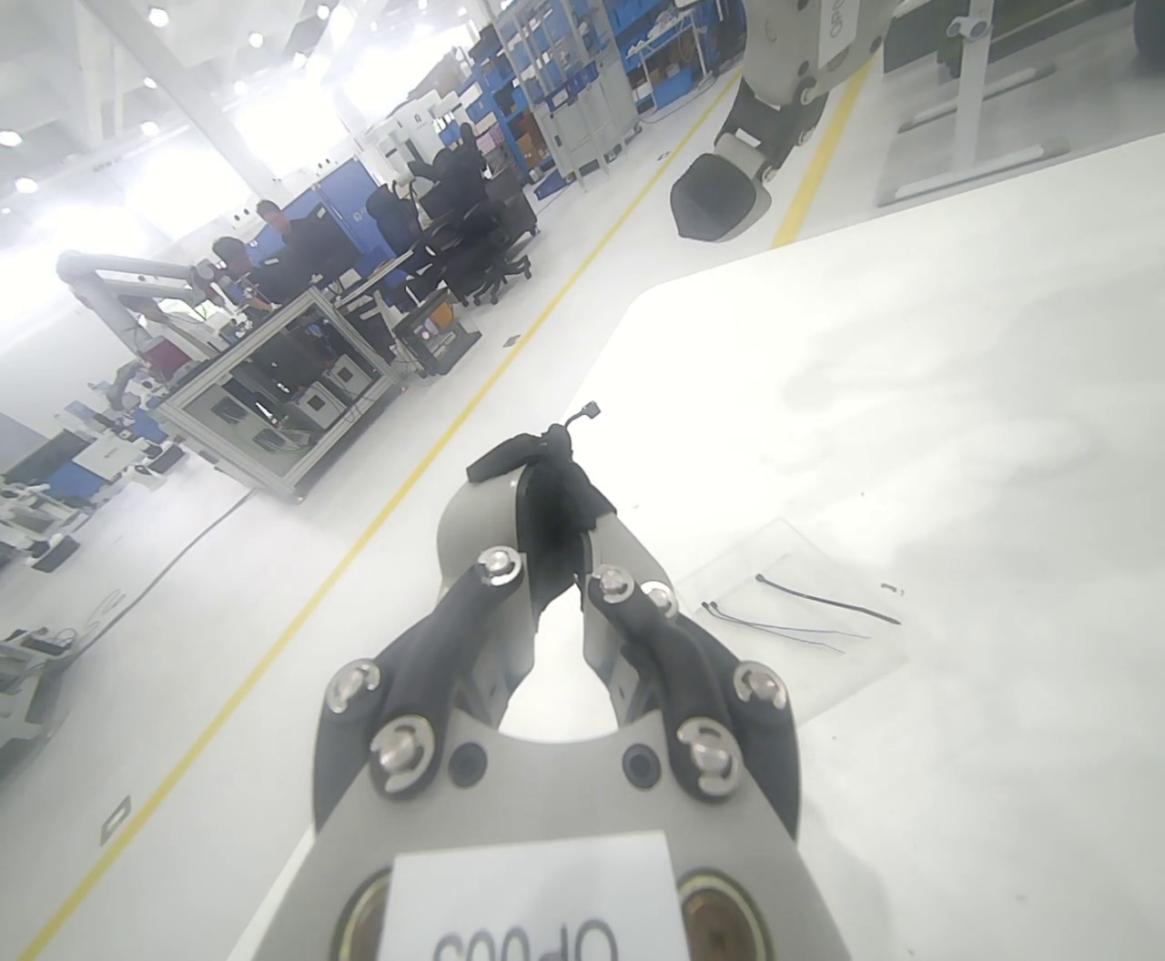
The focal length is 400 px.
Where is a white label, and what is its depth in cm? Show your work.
Position in the image: (584, 899)
Endpoints: (390, 896), (676, 896)
Span in pixels = 676 − 390 = 286 px
Physical span ≈ 3.4 cm
Distance from the camera = focal length × physical span / span in pixels = 400 × 3.4 / 286 = 4.8 cm
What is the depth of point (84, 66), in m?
3.955
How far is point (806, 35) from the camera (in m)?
0.179
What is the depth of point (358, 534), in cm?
212.7
